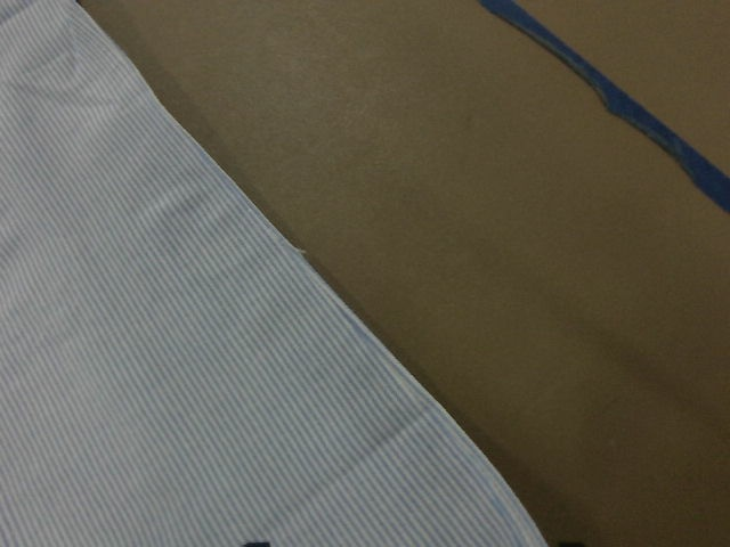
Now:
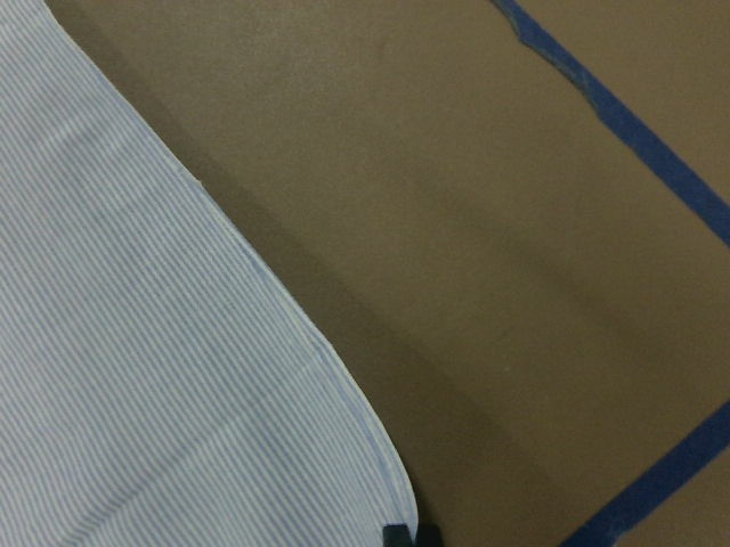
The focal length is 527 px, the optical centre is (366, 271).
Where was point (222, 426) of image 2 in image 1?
[317, 494]
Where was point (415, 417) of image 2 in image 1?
[518, 493]
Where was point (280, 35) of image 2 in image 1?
[369, 111]
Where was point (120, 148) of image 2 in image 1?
[218, 218]
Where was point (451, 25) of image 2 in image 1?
[537, 98]
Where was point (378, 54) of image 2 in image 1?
[465, 126]
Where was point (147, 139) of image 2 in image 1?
[243, 209]
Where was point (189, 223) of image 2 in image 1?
[283, 290]
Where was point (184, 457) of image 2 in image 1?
[277, 529]
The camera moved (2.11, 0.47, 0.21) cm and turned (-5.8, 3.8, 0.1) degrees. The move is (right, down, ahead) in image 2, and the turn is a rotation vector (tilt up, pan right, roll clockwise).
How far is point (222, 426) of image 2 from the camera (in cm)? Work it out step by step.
Match in image 1: (317, 494)
Lens distortion: small
Without the rotation = (317, 494) rotated by (5.8, -3.8, -0.1) degrees = (284, 435)
Disparity in x = 284 - 222 = 62 px
Pixels from centre = 284 - 366 = -82 px
Depth = (focal length * move right - pixels from centre * move ahead) / disparity = (527 * 2.11 - (-82) * 0.21) / 62 = (1111.97 - (-17.22)) / 62 = 1129.19 / 62 = 18.2 cm
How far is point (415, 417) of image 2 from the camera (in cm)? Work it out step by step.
Match in image 1: (518, 493)
Lens distortion: small
Without the rotation = (518, 493) rotated by (5.8, -3.8, -0.1) degrees = (476, 429)
Disparity in x = 476 - 415 = 61 px
Pixels from centre = 476 - 366 = 110 px
Depth = (focal length * move right - pixels from centre * move ahead) / disparity = (527 * 2.11 - 110 * 0.21) / 61 = (1111.97 - 23.1) / 61 = 1088.87 / 61 = 17.9 cm
